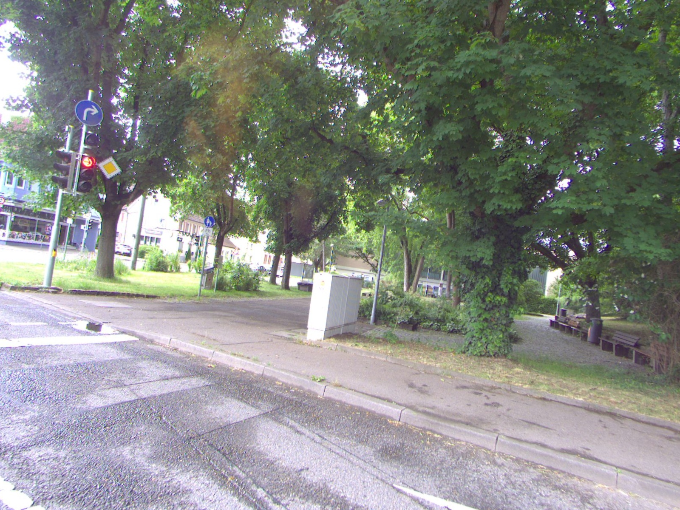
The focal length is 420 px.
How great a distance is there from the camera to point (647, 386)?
7.64 metres

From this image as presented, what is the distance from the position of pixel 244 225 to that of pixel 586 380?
2658 cm

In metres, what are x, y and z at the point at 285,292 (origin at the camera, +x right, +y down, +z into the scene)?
(-3.28, 2.17, 25.50)

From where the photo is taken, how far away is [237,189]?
31.5 metres

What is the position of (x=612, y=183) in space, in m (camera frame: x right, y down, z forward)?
(3.97, -1.00, 6.03)

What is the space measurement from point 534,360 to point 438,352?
2791 mm

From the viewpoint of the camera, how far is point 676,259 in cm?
630

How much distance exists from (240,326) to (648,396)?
7.98 metres

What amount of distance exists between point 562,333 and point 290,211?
17.5m

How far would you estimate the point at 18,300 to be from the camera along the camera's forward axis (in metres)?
9.08

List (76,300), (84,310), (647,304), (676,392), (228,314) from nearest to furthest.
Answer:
(647,304) → (676,392) → (84,310) → (76,300) → (228,314)

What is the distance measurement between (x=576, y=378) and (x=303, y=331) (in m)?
5.93

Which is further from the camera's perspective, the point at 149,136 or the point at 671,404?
the point at 149,136

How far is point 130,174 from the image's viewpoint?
14.1 m

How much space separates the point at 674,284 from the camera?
21.9ft

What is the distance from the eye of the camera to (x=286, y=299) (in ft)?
69.1

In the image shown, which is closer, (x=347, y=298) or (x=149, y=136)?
(x=347, y=298)

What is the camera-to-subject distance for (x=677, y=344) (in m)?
7.20

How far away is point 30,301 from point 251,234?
2863 cm

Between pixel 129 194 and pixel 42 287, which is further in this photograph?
pixel 129 194

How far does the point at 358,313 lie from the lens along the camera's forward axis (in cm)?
1038

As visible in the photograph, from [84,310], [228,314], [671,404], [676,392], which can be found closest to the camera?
[671,404]

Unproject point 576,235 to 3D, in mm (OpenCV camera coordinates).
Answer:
(4560, -359, 7971)
